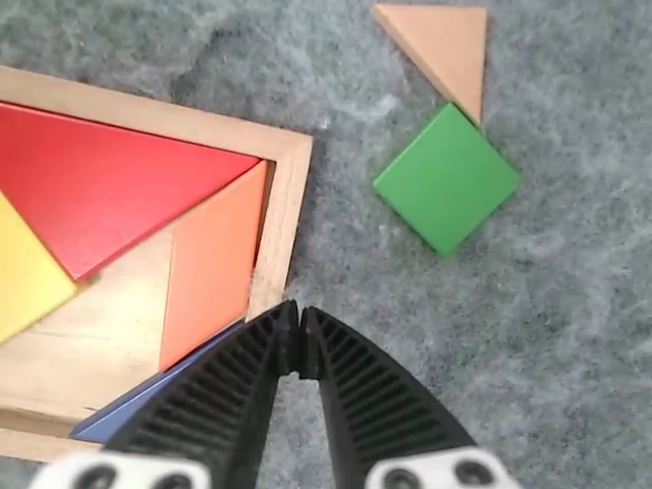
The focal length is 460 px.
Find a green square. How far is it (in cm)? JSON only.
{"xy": [447, 178], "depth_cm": 14.9}
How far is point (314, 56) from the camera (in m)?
0.148
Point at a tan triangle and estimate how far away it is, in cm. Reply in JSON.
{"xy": [438, 46], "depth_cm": 14.2}
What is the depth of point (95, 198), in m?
0.140
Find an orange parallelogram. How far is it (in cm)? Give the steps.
Location: (209, 269)
Opposite edges: (171, 259), (252, 272)
Size in the image = sqrt((252 - 171)^2 + (272 - 259)^2) = 82 px
Real size: about 2.5 cm
Depth = focal length * real size / size in the image = 460 * 2.5 / 82 = 14.0 cm
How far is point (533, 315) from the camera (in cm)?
16.5
